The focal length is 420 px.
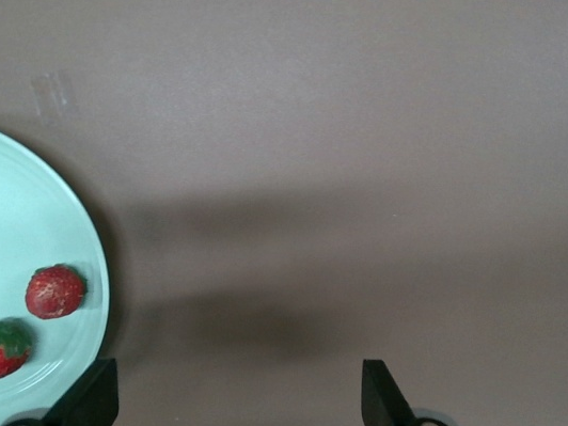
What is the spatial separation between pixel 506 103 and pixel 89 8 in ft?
0.87

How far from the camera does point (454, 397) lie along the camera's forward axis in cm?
30.0

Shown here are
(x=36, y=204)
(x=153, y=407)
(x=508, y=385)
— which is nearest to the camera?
(x=36, y=204)

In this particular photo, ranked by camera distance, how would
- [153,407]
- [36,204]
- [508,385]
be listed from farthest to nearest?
[508,385], [153,407], [36,204]

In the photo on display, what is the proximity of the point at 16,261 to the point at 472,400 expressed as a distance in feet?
1.06

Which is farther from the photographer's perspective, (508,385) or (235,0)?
(508,385)

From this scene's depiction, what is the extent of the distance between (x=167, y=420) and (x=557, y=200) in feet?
1.00

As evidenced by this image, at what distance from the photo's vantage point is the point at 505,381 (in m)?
0.30

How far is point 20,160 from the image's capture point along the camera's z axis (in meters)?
0.23

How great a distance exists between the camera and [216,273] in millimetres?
264

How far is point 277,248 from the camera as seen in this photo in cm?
26.7

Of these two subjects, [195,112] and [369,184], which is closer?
[195,112]

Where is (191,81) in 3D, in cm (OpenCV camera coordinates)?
(-5.6, -7.9, 24.5)

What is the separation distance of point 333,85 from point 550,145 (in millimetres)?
153

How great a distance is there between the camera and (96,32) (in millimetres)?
234

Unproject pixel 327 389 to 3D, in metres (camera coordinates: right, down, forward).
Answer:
(0.030, 0.122, 0.286)

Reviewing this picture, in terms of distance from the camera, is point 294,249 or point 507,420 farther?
point 507,420

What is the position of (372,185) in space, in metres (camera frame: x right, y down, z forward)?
(0.056, -0.018, 0.269)

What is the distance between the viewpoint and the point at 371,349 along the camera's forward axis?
28.6 centimetres

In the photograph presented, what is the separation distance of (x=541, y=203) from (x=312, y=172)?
0.527 ft

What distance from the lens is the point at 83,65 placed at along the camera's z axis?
0.24m

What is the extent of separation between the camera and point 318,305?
10.88 inches

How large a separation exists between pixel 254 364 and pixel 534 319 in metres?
0.20
